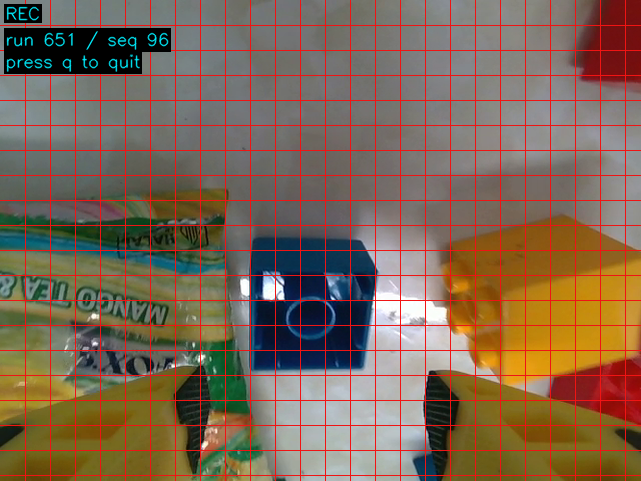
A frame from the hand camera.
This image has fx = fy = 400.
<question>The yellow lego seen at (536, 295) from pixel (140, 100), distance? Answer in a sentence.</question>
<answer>The vector from the yellow lego seen at (536, 295) to pixel (140, 100) has a length of 110 millimeters.</answer>
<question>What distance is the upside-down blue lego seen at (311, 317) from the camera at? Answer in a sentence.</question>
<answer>Seen from the camera, the upside-down blue lego seen at (311, 317) lies at a depth of 108 millimeters.</answer>
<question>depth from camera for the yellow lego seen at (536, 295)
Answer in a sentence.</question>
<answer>The range from the camera to the yellow lego seen at (536, 295) is 97 millimeters.</answer>
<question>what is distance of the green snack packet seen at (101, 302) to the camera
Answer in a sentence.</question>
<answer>Measured from the camera, the green snack packet seen at (101, 302) is 92 millimeters away.</answer>
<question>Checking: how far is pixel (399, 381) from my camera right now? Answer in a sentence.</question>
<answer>The estimated depth of pixel (399, 381) from the camera is 145 millimeters.</answer>
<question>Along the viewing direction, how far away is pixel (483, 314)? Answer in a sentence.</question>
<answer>In camera coordinates, pixel (483, 314) has a depth of 103 millimeters.</answer>
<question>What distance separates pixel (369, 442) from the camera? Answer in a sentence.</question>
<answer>From where the picture was taken, pixel (369, 442) is about 156 millimeters away.</answer>
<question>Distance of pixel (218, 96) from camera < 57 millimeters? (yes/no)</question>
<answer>no</answer>
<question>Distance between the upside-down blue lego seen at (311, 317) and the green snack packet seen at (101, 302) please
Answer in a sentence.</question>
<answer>Measured in 3D, the distance from the upside-down blue lego seen at (311, 317) to the green snack packet seen at (101, 302) is 52 millimeters.</answer>
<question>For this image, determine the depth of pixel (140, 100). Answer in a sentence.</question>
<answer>Pixel (140, 100) is at a depth of 99 millimeters.</answer>
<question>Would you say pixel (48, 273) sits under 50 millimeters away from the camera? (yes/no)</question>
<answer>no</answer>
